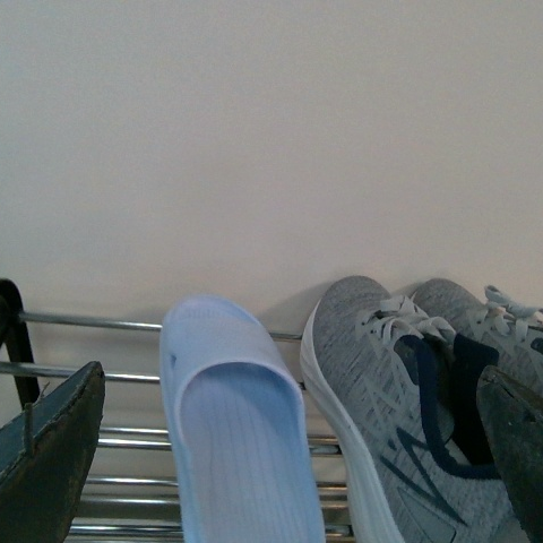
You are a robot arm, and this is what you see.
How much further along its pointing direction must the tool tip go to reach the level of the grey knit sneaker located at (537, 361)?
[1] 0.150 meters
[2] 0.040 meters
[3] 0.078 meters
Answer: 1
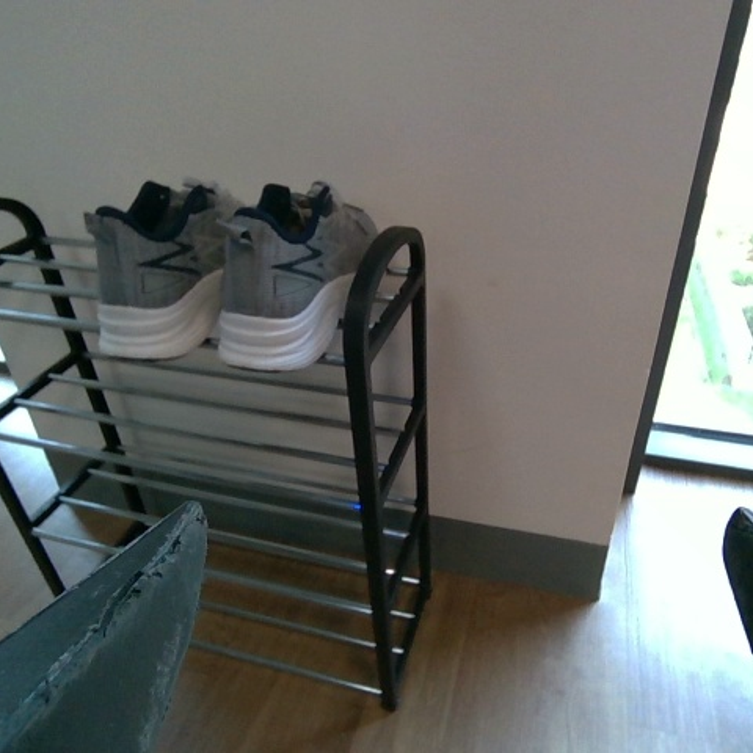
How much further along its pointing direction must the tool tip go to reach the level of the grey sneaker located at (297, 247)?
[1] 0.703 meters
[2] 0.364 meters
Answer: 2
